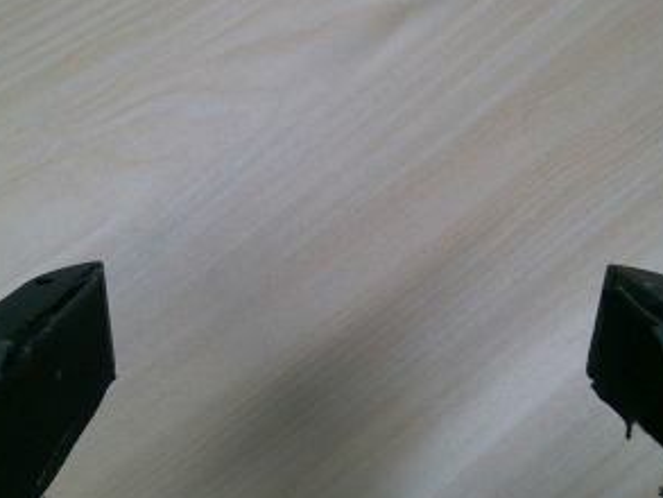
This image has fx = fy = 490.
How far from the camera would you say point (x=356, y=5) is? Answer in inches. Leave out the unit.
7
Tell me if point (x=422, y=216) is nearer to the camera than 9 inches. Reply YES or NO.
YES
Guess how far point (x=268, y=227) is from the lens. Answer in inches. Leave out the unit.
6
